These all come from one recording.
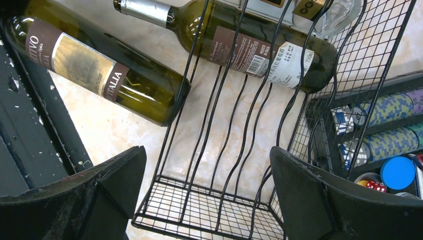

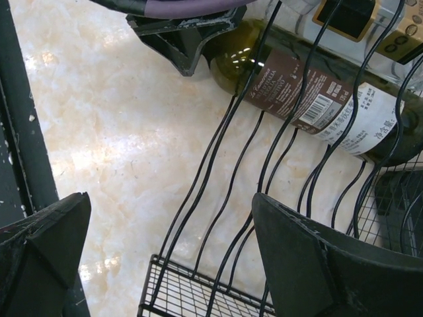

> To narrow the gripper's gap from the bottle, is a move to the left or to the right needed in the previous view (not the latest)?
left
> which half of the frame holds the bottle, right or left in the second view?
right
